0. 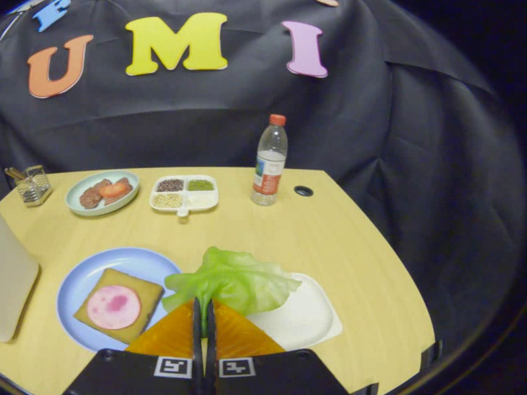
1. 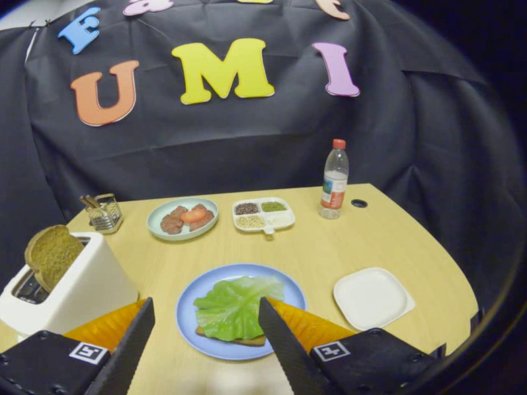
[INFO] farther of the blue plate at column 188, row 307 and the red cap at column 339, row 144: The red cap.
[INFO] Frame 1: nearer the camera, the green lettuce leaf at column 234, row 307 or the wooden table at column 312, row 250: The green lettuce leaf.
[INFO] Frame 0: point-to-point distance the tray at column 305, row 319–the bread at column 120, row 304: 244 mm.
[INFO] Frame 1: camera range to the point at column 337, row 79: 704 mm.
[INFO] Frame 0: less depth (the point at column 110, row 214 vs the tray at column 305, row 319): The tray at column 305, row 319.
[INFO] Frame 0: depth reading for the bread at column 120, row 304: 185 mm.
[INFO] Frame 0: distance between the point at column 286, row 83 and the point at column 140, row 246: 743 mm.
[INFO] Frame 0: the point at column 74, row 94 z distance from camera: 441 mm.
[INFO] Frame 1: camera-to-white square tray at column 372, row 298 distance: 290 mm.
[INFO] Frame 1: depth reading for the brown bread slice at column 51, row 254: 146 mm.
